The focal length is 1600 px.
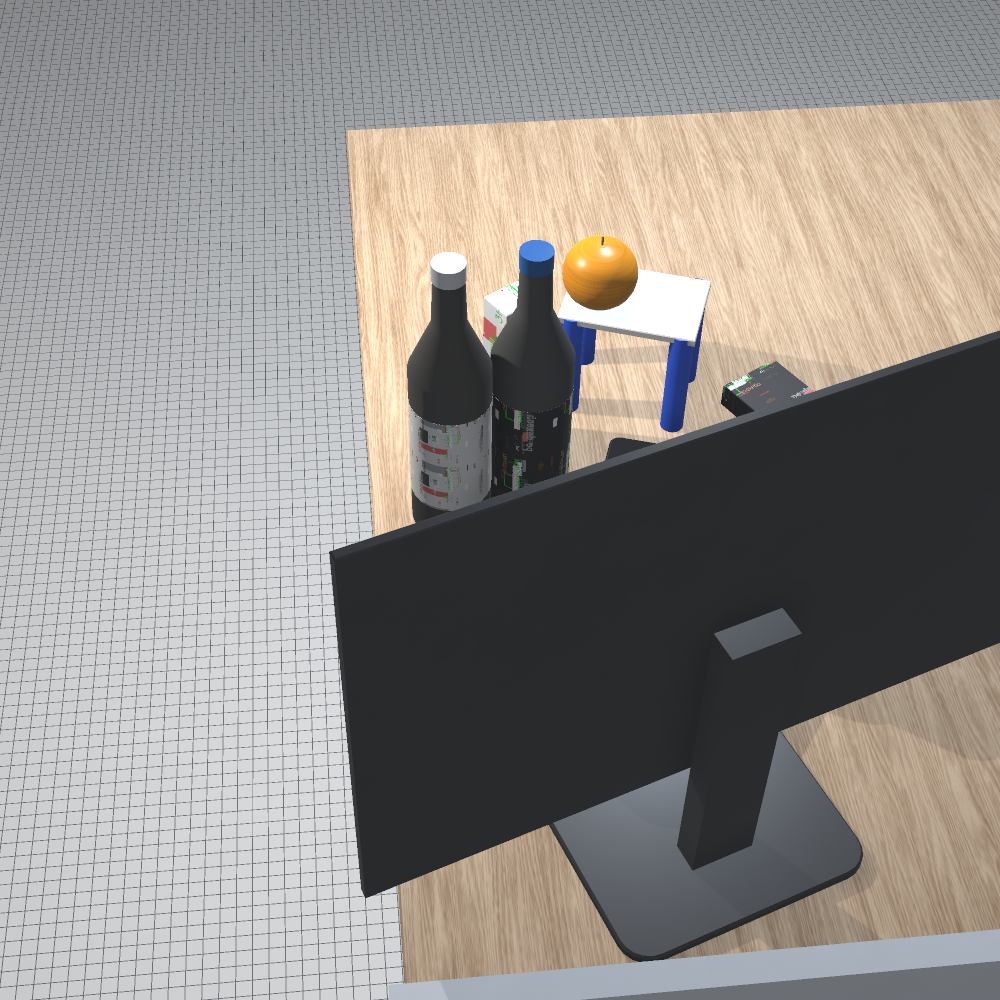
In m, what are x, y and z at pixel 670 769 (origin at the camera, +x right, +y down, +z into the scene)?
(0.128, 0.202, 1.198)

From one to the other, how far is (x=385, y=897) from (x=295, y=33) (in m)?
2.094

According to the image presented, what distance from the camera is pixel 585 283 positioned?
1.530 m

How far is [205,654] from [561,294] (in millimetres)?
820

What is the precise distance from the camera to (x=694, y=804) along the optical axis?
1.223 metres

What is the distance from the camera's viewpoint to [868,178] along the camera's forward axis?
1.946 m

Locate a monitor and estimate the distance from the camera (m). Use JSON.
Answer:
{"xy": [672, 646], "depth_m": 1.082}

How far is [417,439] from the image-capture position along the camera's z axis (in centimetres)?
145.0

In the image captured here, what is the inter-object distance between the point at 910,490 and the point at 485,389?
44.8 centimetres

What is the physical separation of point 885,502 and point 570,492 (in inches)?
10.59

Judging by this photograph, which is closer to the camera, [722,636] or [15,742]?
[722,636]

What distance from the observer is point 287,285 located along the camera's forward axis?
2.845m

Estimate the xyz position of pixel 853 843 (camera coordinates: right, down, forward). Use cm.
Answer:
(28.5, 27.7, 129.0)

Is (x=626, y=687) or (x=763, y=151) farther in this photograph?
(x=763, y=151)

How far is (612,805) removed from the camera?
1312 millimetres

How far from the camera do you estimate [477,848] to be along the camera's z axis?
3.778 feet

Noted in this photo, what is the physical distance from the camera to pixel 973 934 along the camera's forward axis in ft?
3.124
